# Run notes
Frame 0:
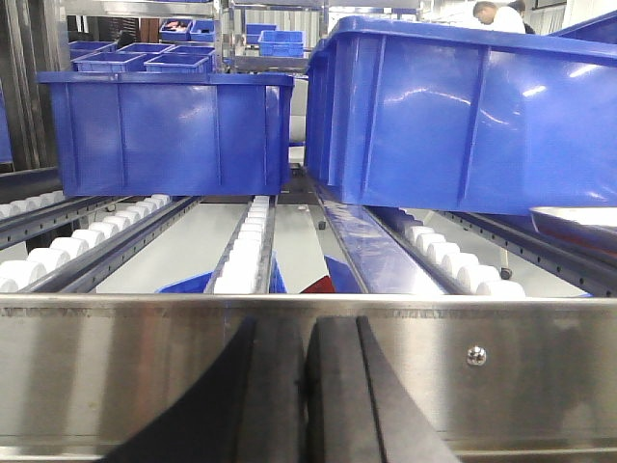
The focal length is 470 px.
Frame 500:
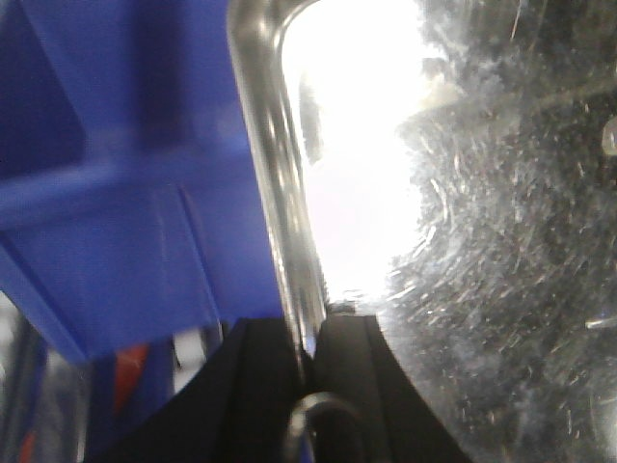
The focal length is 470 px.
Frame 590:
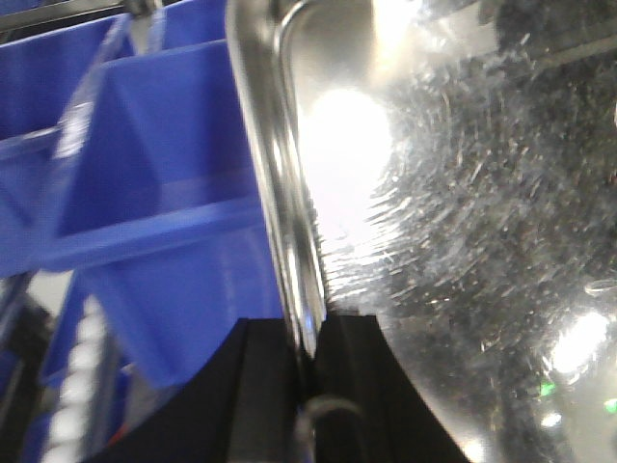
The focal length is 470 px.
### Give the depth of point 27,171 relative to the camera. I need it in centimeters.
56.4 centimeters

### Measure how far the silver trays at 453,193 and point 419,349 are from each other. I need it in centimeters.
6.1 centimeters

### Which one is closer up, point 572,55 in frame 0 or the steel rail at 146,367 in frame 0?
the steel rail at 146,367 in frame 0

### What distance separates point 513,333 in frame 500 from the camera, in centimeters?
17.9 centimeters

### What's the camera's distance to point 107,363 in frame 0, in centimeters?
20.0 centimeters

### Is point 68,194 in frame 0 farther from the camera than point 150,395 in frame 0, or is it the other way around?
point 68,194 in frame 0

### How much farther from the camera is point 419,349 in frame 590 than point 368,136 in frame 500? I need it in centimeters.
3.2 centimeters

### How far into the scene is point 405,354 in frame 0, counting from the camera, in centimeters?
20.6 centimeters

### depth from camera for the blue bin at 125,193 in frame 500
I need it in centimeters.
26.8 centimeters

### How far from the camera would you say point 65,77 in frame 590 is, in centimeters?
82.5 centimeters

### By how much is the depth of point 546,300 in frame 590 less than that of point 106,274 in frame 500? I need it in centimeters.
12.8 centimeters

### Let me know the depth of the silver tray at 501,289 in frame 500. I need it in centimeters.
17.4 centimeters

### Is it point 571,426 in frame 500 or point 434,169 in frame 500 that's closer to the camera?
point 434,169 in frame 500

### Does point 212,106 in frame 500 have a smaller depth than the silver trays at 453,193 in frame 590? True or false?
false

